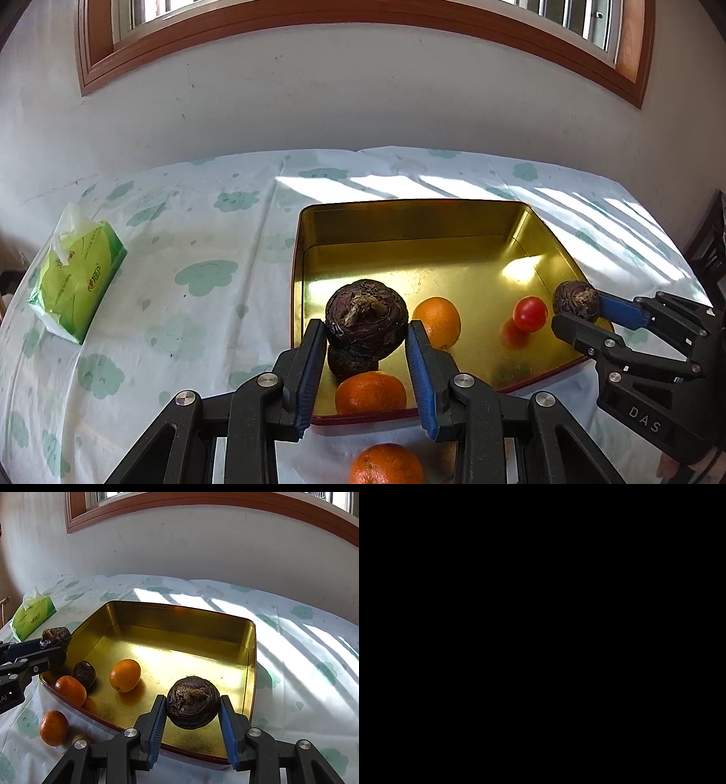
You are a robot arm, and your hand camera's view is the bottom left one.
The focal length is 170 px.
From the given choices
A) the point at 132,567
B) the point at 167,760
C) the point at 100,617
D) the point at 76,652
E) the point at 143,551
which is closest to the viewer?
the point at 167,760

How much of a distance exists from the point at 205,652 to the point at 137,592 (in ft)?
0.839

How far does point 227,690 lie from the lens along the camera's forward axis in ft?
0.621

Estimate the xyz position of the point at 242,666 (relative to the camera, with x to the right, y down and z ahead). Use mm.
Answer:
(84, 37, 216)

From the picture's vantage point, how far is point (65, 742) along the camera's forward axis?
0.457 ft

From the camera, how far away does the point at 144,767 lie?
5.9 centimetres

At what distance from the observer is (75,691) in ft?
0.524

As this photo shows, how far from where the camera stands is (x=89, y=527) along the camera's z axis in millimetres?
585

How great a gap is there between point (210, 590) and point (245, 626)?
0.191 metres

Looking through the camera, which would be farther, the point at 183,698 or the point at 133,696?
the point at 133,696

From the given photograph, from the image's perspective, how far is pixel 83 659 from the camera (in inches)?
9.39

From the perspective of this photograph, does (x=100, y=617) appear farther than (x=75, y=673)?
Yes

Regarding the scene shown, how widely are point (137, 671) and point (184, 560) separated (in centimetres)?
47.3

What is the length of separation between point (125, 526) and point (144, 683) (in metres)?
0.615

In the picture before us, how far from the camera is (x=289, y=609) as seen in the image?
0.325m

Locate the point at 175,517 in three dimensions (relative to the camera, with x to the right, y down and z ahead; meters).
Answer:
(-0.021, -0.396, 0.461)

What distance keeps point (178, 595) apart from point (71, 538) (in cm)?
76.2

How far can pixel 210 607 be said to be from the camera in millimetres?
329

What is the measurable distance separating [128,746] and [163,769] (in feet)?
0.312

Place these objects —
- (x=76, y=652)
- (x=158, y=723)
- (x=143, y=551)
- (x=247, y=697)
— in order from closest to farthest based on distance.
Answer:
(x=158, y=723)
(x=247, y=697)
(x=76, y=652)
(x=143, y=551)

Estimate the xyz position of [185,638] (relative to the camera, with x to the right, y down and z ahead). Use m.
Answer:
(0.010, 0.001, 0.261)

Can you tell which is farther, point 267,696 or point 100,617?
point 100,617

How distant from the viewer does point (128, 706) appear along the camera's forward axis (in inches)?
7.06
